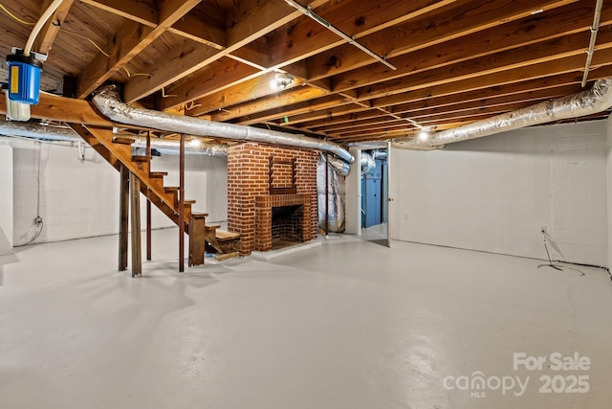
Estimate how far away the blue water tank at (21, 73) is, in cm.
161.6
